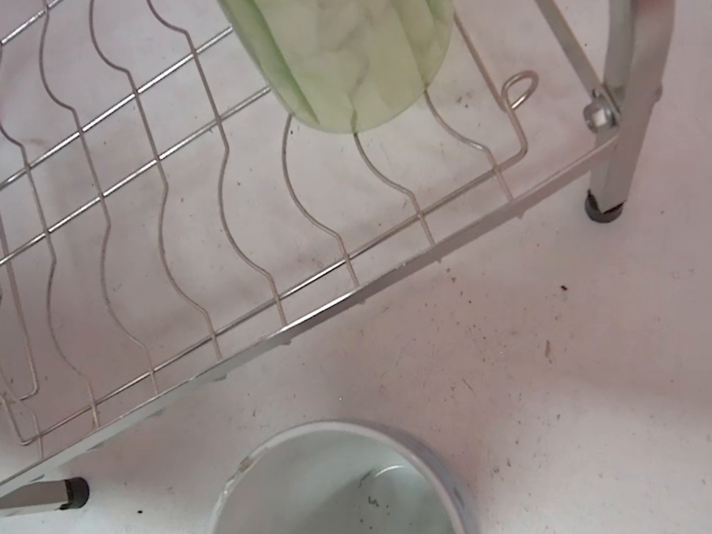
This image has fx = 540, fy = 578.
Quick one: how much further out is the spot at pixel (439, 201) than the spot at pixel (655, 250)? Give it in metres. 0.04 m
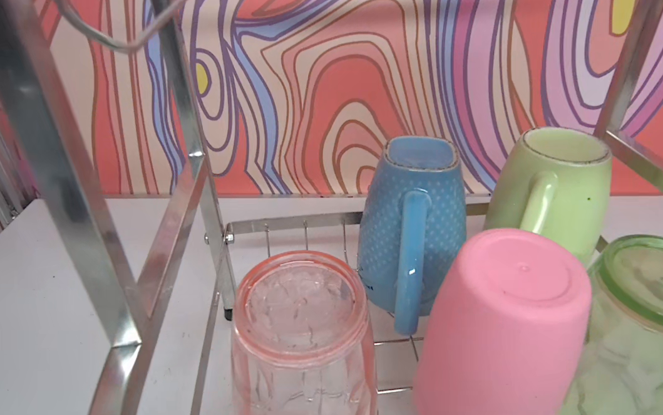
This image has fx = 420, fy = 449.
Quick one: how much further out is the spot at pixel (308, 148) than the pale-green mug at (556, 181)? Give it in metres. 0.28 m
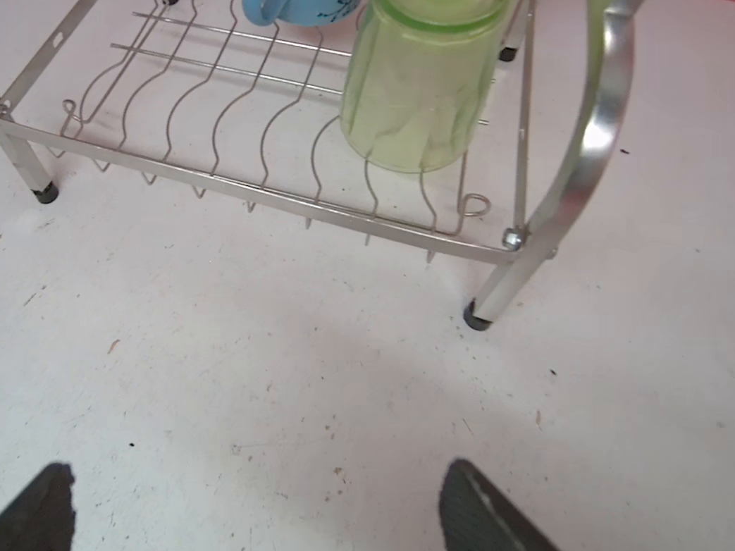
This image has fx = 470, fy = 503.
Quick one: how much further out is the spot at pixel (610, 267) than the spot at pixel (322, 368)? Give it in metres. 0.06 m
